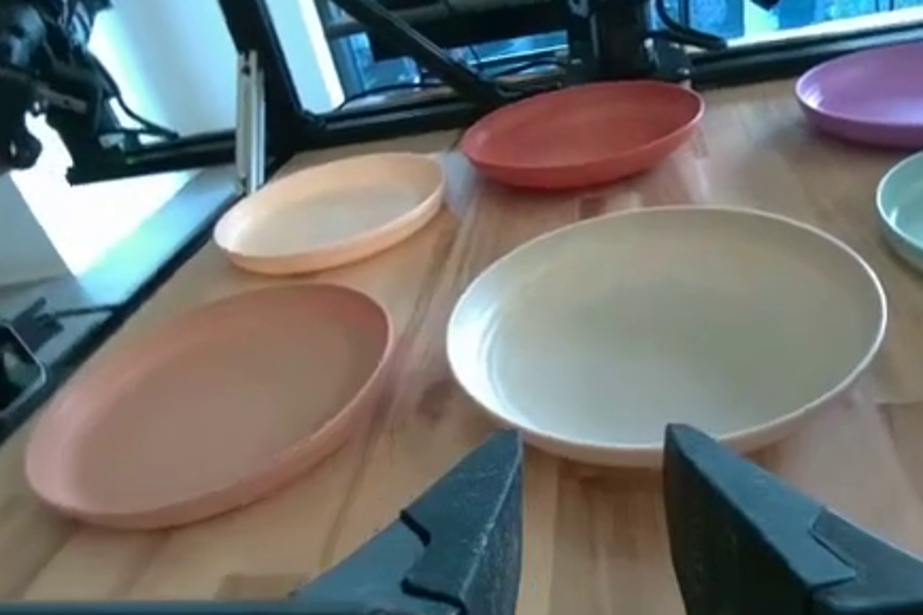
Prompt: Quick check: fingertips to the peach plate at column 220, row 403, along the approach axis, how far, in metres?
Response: Looks like 0.241 metres.

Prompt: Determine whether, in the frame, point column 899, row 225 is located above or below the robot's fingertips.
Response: Point column 899, row 225 appears above the robot's fingertips in the frame.

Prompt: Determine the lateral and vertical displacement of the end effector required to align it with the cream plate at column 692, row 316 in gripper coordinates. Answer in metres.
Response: Move the gripper 0.076 metres right and 0.061 metres down.

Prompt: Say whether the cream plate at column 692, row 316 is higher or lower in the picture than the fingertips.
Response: In the picture, the cream plate at column 692, row 316 appears higher than the fingertips.

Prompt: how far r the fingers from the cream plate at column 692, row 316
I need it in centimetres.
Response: Approximately 26.7 centimetres.

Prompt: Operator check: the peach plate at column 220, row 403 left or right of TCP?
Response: From what I can see, left.

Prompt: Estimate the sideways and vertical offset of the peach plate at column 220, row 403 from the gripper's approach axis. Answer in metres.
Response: To line the gripper up with the peach plate at column 220, row 403 in its own frame, it should move 0.178 metres left and 0.108 metres down.

